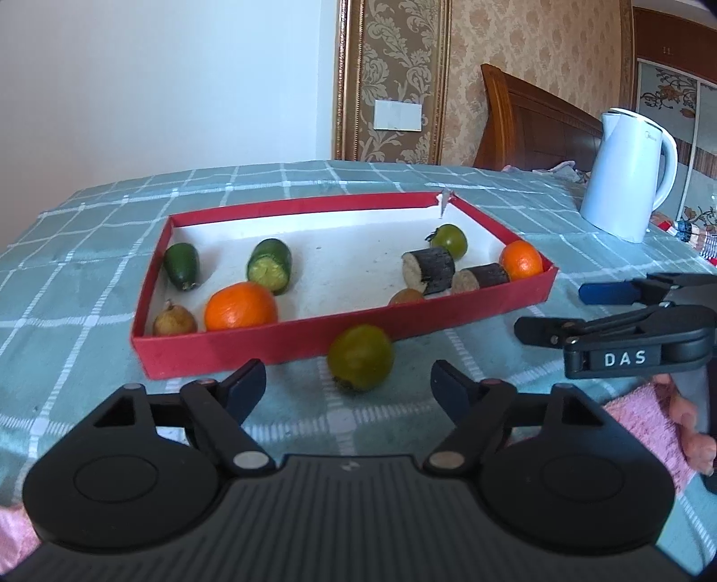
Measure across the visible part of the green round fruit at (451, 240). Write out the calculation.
Real size ≈ 3.6 cm
Opposite edges: (434, 230), (467, 250)
Size in pixels = √((467 - 434)² + (250 - 230)²) = 39 px
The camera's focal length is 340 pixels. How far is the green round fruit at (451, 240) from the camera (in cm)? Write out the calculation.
Depth = focal length × real size / size in pixels = 340 × 3.6 / 39 = 31.4 cm
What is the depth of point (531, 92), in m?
1.120
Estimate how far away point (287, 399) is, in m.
0.168
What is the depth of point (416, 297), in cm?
21.0
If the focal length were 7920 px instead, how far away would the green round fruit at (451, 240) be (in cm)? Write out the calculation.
Depth = focal length × real size / size in pixels = 7920 × 3.6 / 39 = 731.1 cm
